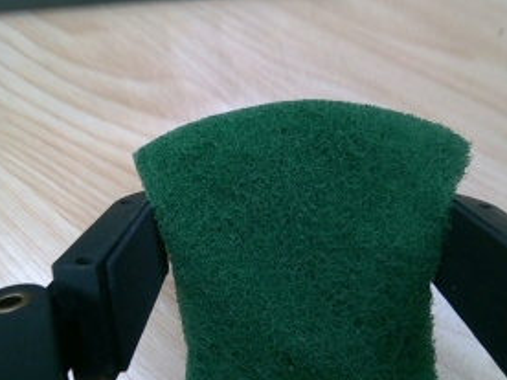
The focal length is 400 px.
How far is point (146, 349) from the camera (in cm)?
15.1
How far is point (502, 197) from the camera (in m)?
0.171
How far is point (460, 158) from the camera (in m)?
0.090
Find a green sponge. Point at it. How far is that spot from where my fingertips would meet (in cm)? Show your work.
Where the fingertips would meet: at (297, 226), depth ≈ 11.2 cm
Green sponge: at (300, 190), depth ≈ 8.7 cm
Ahead = object depth - fingertip depth = 8.7 - 11.2 = -2.5 cm
Right of the fingertips ≈ -0.1 cm
Down from the fingertips ≈ -0.9 cm
Straight-line distance = √(ahead² + right² + down²) = √((-2.5)² + (-0.1)² + (-0.9)²) = 2.7 cm
